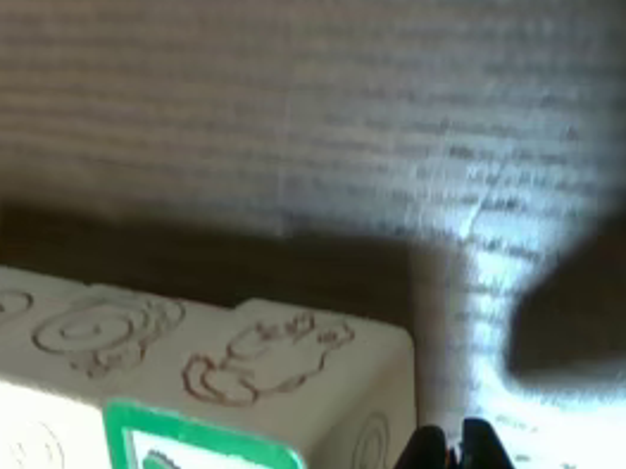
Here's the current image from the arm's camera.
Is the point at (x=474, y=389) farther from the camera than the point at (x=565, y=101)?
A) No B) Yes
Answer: B
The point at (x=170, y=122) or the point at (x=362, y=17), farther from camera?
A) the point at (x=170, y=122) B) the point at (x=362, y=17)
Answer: A
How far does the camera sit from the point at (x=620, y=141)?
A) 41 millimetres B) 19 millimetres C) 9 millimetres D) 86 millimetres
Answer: D
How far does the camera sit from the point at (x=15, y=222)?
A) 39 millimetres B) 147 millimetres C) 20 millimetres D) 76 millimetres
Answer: B
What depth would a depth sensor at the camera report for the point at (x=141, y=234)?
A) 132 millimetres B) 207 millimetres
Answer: A
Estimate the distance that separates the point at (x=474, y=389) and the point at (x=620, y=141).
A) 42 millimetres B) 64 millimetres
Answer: A
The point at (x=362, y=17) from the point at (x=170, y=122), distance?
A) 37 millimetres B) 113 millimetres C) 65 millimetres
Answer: A
